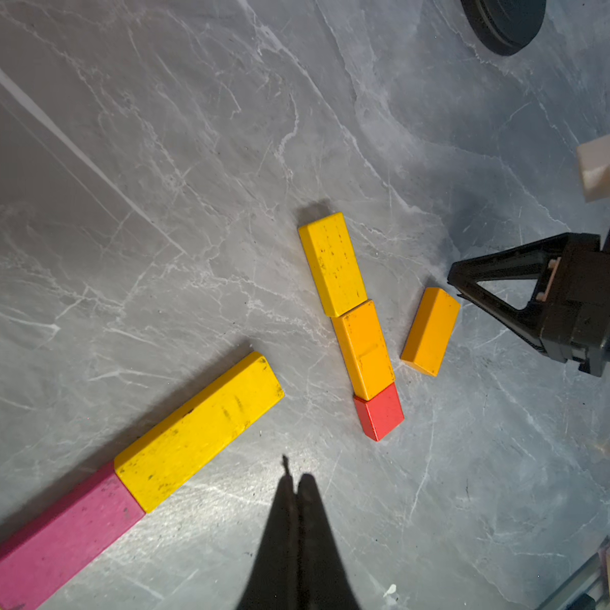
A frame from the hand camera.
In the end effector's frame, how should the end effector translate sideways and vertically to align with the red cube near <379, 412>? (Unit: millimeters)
You'd move 57 mm to the right and 89 mm down.
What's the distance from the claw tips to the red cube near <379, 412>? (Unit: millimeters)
That's about 162 mm.
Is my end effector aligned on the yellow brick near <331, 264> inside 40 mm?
Yes
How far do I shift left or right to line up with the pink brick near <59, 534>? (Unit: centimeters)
About 11.0 cm to the left.
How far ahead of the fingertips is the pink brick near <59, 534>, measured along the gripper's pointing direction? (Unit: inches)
1.3 in from the fingertips.
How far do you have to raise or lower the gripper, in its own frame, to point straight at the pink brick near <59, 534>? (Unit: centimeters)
It's 7.2 cm down.
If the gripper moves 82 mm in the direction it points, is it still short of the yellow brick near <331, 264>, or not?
Yes
